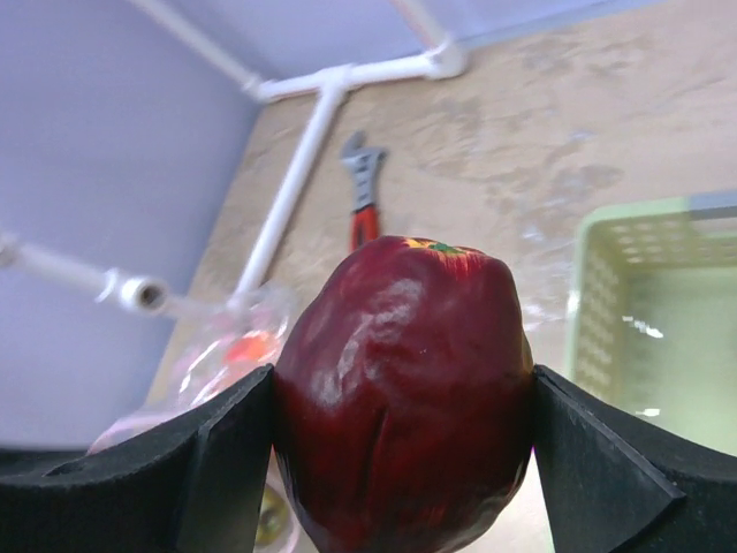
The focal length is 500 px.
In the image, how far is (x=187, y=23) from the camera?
723 mm

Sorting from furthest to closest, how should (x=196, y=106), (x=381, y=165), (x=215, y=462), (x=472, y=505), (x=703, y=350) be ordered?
(x=196, y=106) → (x=381, y=165) → (x=703, y=350) → (x=472, y=505) → (x=215, y=462)

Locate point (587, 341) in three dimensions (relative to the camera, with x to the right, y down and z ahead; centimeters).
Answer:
(14.3, 4.2, 31.3)

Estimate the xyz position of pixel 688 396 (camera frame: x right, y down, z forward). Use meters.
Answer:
(0.216, 0.081, 0.318)

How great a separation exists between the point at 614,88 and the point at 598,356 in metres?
0.264

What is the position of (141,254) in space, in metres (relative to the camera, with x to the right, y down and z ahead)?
(-0.328, -0.032, 0.753)

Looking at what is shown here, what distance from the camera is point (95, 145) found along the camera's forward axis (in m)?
0.702

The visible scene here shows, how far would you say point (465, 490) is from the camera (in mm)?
113

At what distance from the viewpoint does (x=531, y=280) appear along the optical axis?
1.395 ft

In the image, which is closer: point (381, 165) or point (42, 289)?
point (381, 165)

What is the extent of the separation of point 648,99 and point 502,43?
0.651ft

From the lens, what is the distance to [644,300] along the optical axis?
1.172ft

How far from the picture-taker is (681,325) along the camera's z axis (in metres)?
0.335

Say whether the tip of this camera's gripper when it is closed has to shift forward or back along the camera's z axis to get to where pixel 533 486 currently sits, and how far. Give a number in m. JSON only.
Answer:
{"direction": "forward", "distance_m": 0.216}

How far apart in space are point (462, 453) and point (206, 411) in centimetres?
5.6

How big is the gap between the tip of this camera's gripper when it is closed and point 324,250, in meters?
0.475

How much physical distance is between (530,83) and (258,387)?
0.487m

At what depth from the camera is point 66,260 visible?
499 millimetres

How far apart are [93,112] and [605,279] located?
0.680m

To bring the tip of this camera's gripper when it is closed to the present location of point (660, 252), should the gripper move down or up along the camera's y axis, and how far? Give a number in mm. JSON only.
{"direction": "up", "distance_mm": 45}

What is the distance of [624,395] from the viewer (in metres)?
0.343

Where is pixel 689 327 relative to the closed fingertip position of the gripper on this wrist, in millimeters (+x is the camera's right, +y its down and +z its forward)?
(215, 8, 184)

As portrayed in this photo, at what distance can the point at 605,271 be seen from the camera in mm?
338

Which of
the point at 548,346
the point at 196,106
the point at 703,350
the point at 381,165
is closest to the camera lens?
the point at 703,350

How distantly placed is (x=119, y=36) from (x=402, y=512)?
79.0 cm

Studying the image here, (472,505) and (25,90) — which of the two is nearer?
(472,505)

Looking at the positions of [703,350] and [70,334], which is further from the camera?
[70,334]
